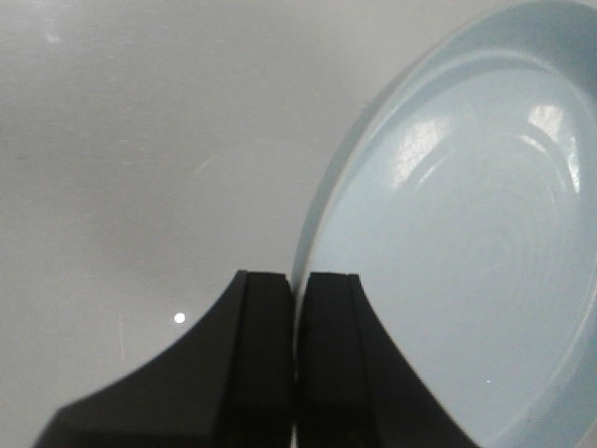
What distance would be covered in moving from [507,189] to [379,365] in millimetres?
110

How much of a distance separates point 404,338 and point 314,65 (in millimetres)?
185

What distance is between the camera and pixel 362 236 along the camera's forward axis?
142 millimetres

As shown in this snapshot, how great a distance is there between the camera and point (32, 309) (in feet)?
0.763

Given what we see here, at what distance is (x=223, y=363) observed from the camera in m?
0.075

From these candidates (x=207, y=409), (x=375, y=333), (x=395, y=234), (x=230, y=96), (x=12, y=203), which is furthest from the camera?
(x=230, y=96)

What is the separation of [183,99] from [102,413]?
21.8 centimetres

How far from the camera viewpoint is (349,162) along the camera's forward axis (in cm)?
13.6

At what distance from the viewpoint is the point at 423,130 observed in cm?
14.5

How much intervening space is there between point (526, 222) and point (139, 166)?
0.626 ft

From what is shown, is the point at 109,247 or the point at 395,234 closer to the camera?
the point at 395,234

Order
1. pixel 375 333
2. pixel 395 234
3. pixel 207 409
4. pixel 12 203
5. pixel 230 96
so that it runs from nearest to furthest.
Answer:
pixel 207 409 → pixel 375 333 → pixel 395 234 → pixel 12 203 → pixel 230 96

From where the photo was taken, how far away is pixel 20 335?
23.1 cm

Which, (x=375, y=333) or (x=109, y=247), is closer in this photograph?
(x=375, y=333)

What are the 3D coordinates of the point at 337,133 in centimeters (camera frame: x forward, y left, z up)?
(29.1, -2.4, 4.4)

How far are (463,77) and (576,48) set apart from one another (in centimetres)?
4.4

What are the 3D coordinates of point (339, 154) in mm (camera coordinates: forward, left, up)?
(274, -24, 29)

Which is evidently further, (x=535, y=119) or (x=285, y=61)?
(x=285, y=61)

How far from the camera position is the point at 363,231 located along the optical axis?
14.2 centimetres

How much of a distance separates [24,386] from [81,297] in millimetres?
50

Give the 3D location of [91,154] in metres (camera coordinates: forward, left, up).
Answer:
(0.242, 0.109, 0.026)

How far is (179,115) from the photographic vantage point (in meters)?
0.258

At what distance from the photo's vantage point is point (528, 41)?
0.151m
